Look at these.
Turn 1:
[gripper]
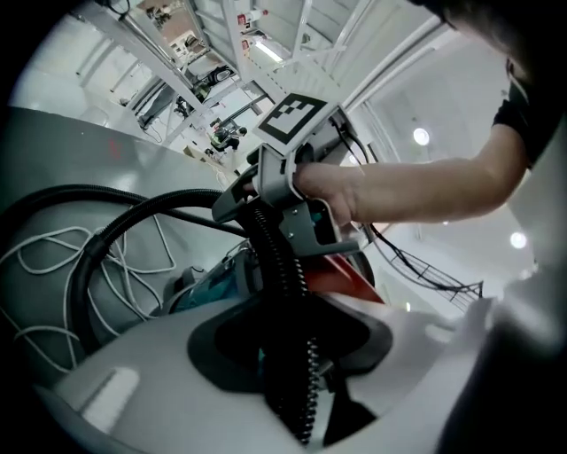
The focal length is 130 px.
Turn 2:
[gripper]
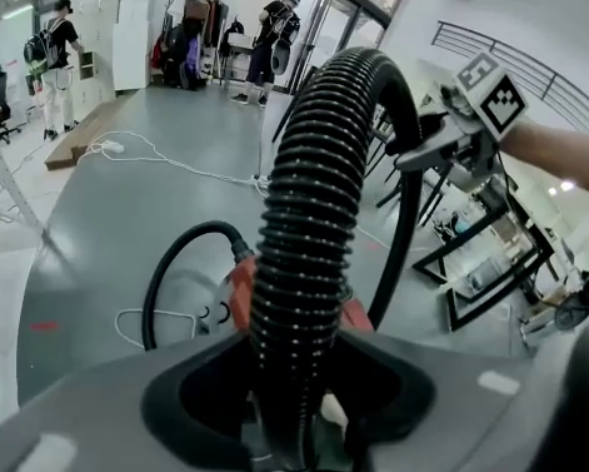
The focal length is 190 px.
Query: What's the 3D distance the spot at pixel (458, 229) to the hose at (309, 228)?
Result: ~247.0 cm
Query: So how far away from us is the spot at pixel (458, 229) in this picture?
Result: ~174.8 cm
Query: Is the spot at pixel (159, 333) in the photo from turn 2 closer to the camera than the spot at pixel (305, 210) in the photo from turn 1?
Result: nope
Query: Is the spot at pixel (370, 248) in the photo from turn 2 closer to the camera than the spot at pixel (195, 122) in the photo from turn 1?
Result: yep
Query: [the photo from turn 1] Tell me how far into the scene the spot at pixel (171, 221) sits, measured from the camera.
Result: ~45.3 cm
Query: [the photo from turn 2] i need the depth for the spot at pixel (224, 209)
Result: ~94.1 cm
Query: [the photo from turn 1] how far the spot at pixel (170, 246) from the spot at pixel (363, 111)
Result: ~606.7 cm
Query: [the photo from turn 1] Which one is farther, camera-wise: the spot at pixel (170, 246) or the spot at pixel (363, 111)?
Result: the spot at pixel (363, 111)
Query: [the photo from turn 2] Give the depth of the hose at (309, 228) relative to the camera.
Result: ~7.8 cm
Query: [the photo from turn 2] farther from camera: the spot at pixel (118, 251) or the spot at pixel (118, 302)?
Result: the spot at pixel (118, 251)
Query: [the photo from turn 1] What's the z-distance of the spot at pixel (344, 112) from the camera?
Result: ~10.7 cm
